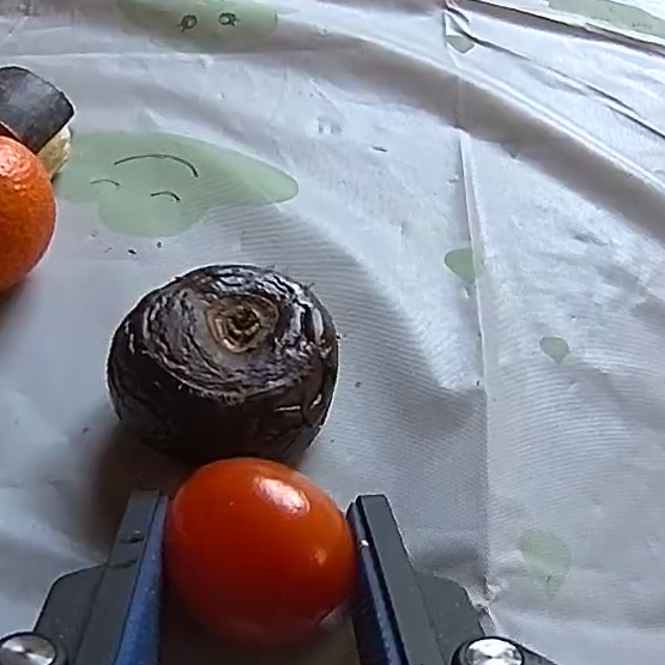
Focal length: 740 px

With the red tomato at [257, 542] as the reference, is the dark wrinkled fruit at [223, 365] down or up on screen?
Up
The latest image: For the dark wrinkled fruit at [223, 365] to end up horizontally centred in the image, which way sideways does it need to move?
Right
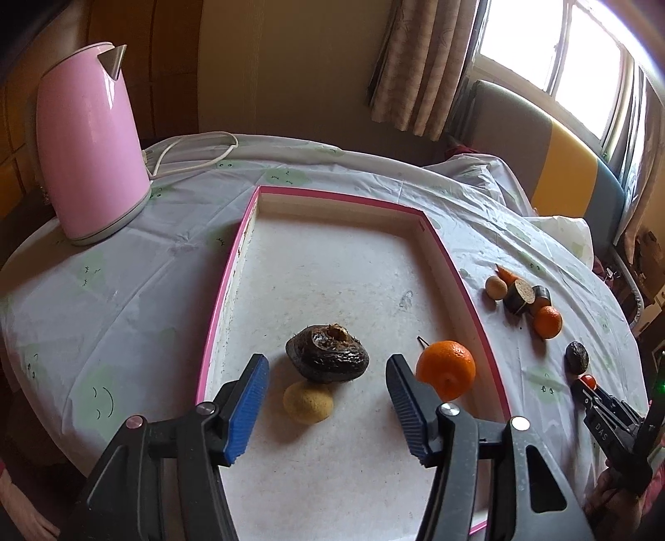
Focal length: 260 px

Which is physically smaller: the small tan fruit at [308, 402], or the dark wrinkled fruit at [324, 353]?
The small tan fruit
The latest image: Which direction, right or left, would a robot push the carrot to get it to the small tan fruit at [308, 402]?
Left
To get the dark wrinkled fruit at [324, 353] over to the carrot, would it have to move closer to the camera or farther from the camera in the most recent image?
Farther
